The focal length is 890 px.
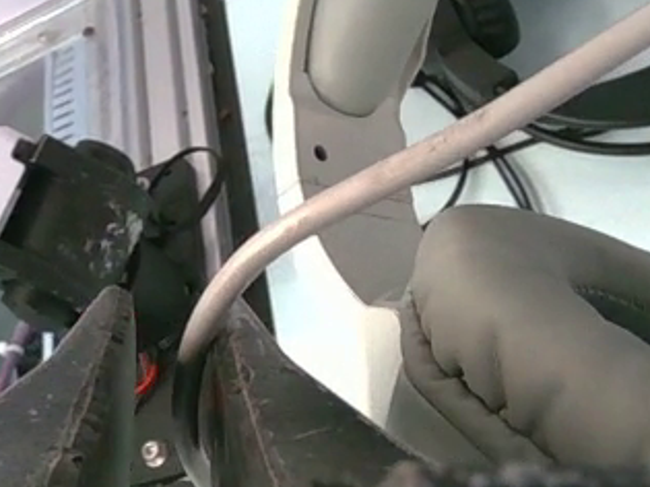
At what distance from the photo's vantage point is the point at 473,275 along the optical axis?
14.9 cm

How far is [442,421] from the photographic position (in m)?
0.145

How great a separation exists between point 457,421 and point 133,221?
0.978ft

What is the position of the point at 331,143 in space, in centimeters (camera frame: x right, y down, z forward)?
(0.1, -2.4, 21.2)

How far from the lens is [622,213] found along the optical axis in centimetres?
44.6

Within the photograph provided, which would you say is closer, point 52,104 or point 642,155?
point 642,155

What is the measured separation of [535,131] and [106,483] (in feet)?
1.336

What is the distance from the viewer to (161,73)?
0.605 metres

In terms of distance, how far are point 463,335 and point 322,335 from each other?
338 millimetres

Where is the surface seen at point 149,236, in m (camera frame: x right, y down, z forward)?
(-0.106, -0.004, 0.525)

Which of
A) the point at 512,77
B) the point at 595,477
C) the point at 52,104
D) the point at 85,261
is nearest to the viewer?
the point at 595,477

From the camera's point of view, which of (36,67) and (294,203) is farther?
(36,67)

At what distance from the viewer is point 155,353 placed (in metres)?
0.489

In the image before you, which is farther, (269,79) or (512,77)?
(269,79)

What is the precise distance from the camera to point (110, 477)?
0.292 ft

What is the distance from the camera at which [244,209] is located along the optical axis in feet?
1.759

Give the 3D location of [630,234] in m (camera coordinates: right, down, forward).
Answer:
(0.138, -0.005, 0.440)

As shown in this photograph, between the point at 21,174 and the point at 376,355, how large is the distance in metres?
0.272

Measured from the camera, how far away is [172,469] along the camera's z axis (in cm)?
46.5

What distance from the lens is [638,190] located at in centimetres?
44.9

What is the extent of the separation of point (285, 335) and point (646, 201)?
0.188 metres

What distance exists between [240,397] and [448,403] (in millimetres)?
55

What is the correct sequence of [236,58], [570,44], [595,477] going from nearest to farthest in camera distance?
[595,477] < [570,44] < [236,58]
